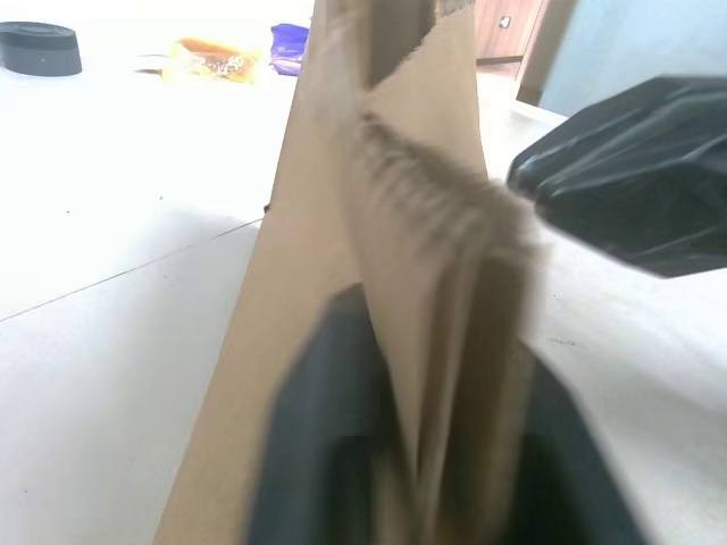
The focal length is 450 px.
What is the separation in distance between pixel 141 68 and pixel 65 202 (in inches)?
12.63

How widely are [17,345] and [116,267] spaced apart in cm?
5.8

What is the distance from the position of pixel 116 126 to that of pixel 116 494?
325 mm

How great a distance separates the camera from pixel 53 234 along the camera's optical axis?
23.2 cm

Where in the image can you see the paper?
[442,342]

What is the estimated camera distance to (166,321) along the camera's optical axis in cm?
19.5

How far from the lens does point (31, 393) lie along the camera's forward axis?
0.506 ft

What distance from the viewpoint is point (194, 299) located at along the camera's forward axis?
8.24 inches

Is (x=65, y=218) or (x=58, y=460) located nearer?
(x=58, y=460)

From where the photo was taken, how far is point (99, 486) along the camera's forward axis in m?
0.13

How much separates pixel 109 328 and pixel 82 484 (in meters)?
0.07

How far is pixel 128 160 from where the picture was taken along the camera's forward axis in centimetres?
31.7

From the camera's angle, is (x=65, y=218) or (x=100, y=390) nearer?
(x=100, y=390)

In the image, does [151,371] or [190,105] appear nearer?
[151,371]

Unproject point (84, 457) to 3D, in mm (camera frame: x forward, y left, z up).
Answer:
(139, 87, -57)

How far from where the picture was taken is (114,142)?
1.111ft

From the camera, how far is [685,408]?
0.21 m

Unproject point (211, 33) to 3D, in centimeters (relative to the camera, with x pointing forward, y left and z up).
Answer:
(49.9, 17.0, 27.0)
